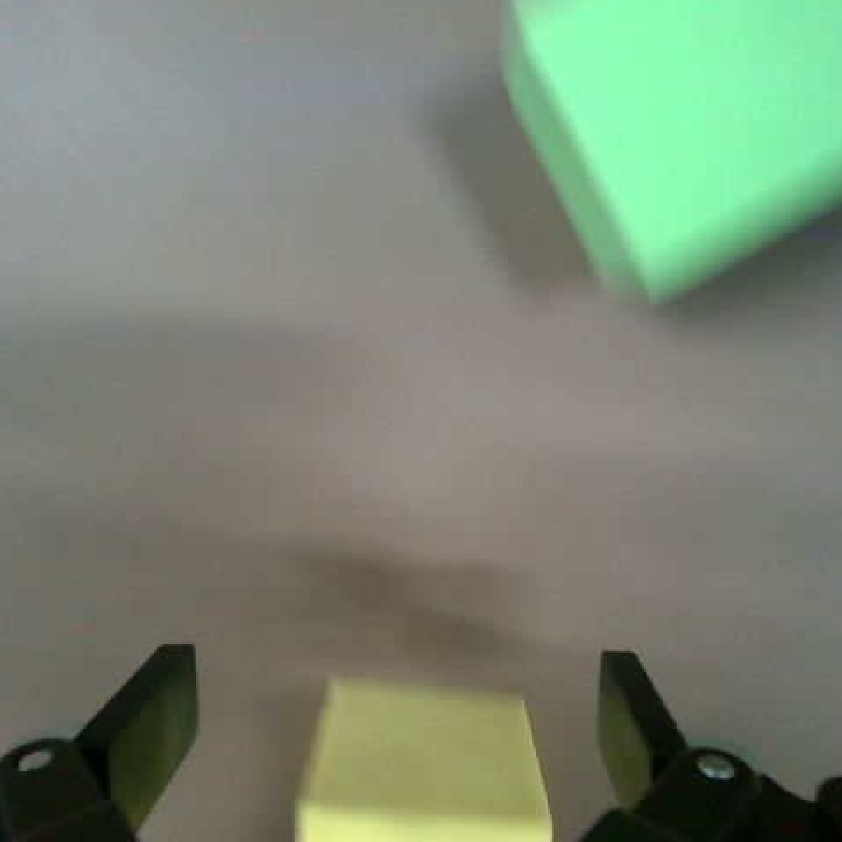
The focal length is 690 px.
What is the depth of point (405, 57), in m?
0.184
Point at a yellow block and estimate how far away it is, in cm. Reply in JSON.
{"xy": [423, 765], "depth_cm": 18.3}
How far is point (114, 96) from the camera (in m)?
0.187
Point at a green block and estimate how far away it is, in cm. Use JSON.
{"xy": [703, 126], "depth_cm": 13.2}
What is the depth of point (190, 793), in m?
0.232
